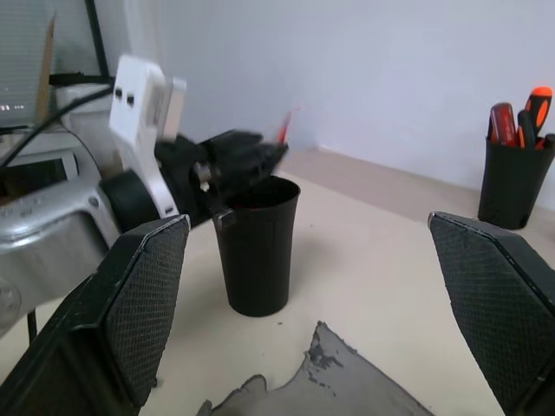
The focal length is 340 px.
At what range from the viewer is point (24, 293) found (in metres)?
0.176

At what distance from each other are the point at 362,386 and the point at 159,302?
19.9 centimetres

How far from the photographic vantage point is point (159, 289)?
77mm

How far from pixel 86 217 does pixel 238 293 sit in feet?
0.505

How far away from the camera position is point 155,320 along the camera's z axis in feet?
0.246

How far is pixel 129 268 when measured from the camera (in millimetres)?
67

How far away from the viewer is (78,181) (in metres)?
0.202

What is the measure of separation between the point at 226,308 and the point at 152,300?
26.6 cm

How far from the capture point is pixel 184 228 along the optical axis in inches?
3.94

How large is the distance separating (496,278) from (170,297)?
0.242 ft

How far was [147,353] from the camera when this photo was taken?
0.071 m

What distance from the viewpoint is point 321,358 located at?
249 mm

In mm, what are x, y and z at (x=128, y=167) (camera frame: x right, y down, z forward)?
(-88, -25, 209)

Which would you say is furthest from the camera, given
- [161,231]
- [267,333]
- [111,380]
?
[267,333]

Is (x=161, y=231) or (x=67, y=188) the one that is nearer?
(x=161, y=231)

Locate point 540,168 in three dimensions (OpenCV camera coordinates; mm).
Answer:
(348, -51, 440)

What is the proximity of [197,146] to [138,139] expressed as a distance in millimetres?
44

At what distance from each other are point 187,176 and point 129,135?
0.138 ft

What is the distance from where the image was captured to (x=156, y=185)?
20.0cm

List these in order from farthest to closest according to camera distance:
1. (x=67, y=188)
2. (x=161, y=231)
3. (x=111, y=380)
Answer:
(x=67, y=188), (x=161, y=231), (x=111, y=380)

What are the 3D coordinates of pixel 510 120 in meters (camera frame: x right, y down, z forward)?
(0.308, -0.113, 0.439)

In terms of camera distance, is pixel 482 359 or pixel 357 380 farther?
pixel 357 380

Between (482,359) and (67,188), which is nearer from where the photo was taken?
(482,359)
